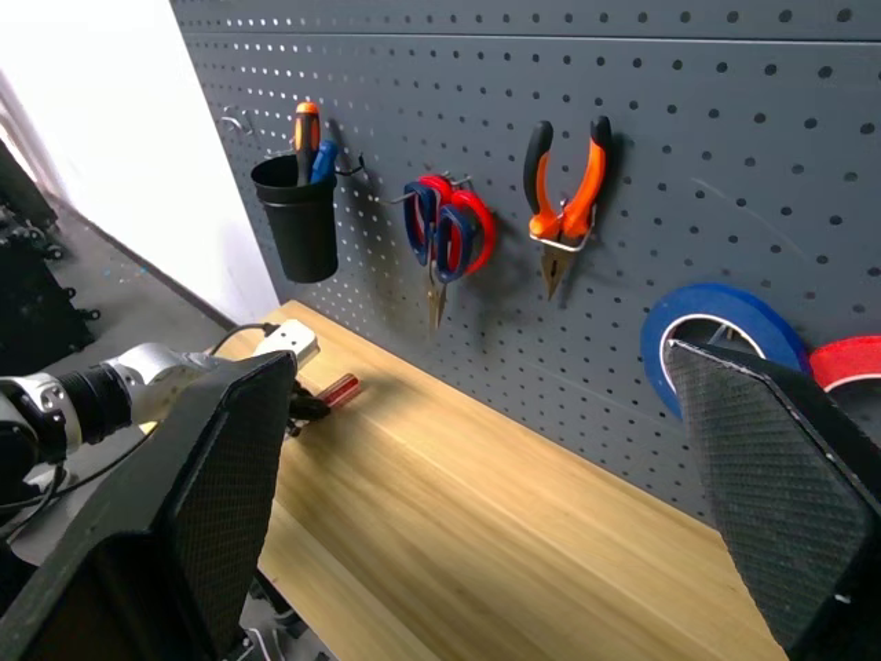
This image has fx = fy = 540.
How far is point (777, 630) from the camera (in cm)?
7.3
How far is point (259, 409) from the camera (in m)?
0.084
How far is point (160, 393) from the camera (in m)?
0.454
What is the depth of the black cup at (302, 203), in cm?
55.3
